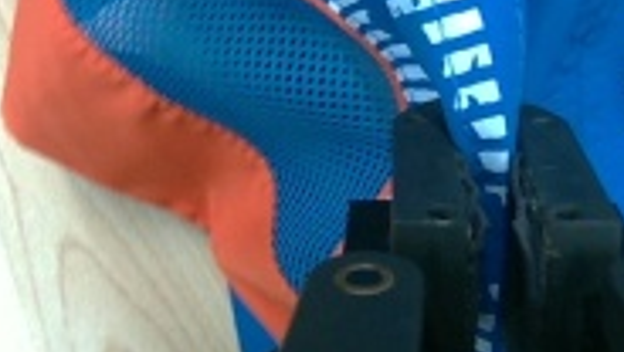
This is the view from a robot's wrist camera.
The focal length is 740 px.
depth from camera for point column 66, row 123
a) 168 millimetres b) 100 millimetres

a)

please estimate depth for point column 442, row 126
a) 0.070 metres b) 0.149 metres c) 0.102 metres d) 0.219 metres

c)

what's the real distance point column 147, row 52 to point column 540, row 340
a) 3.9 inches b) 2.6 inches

a)

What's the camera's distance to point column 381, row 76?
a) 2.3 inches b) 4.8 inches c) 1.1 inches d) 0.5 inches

b)

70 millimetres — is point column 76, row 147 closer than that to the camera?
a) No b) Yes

a)

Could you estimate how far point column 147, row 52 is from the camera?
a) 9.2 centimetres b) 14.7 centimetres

b)

